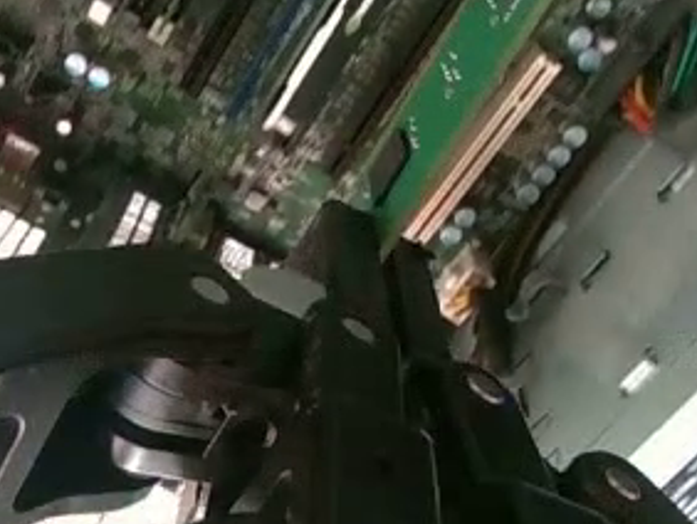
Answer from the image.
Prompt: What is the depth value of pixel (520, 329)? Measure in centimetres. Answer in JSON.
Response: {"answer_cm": 35.9}

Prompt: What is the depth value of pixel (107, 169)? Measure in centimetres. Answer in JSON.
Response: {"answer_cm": 38.2}

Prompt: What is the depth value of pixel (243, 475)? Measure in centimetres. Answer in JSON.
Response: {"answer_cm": 11.3}

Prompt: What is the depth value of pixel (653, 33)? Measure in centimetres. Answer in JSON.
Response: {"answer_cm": 33.6}

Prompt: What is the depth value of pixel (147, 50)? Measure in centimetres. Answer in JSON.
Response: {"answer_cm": 36.1}

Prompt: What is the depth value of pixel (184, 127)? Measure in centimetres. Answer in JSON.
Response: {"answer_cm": 37.5}

